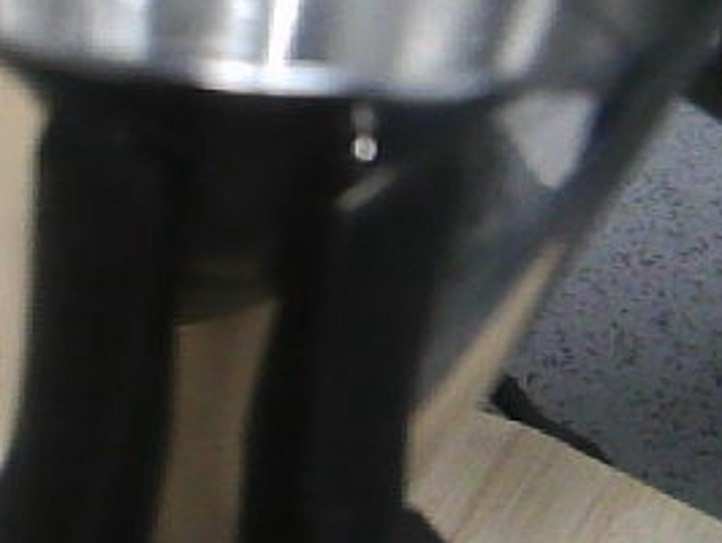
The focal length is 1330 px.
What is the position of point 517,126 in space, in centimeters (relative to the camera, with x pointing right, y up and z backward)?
(0.6, 0.6, -5.3)

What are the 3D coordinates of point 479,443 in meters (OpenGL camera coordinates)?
(0.022, -0.033, -0.270)

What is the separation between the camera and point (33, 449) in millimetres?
62

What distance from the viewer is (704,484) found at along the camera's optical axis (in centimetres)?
30.1

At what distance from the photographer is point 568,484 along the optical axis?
0.874 ft

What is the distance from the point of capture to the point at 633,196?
1.298 feet

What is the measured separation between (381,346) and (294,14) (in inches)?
1.58

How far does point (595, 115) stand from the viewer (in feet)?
0.182

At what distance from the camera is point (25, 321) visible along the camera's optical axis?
5.5cm

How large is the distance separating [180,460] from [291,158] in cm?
1.8

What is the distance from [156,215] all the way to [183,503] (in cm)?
1.8

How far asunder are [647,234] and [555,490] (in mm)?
132

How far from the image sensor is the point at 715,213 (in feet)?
1.296

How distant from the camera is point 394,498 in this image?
73mm

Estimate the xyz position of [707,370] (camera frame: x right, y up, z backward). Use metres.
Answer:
(0.080, -0.022, -0.335)

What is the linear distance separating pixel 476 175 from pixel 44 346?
0.019m

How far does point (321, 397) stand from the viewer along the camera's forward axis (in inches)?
2.36
